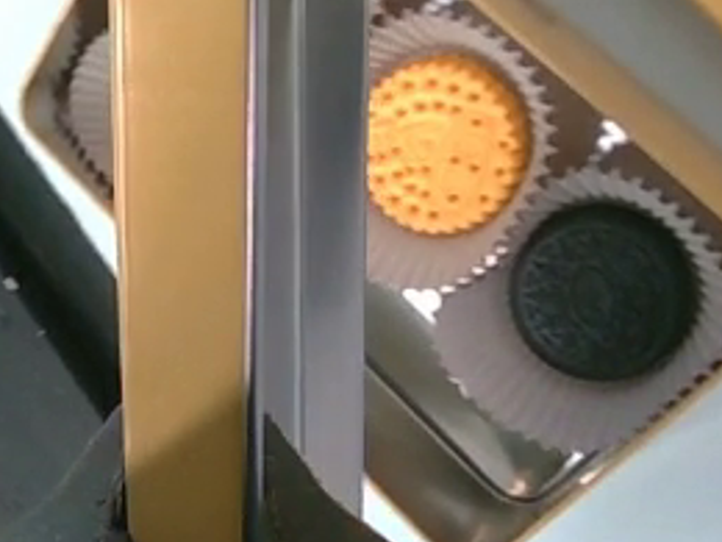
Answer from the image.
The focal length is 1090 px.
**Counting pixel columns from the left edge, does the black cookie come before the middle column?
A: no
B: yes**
A

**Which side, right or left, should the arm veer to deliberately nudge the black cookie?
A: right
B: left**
A

